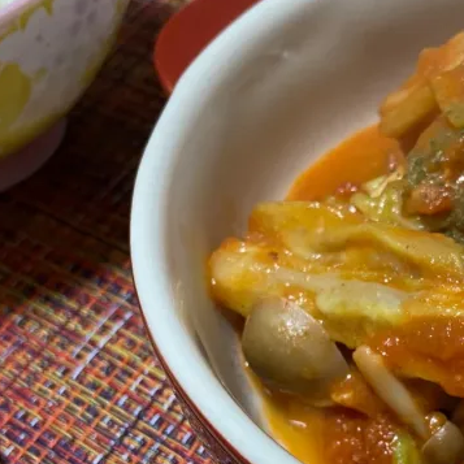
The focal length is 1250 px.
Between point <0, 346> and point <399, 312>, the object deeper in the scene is point <0, 346>.
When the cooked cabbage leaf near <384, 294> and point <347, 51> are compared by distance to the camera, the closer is the cooked cabbage leaf near <384, 294>.
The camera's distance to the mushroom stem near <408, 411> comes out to 221 mm.
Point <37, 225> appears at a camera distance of 304 mm.
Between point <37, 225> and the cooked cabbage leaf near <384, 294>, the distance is 116 mm.
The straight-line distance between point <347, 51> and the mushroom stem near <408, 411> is 97 mm.
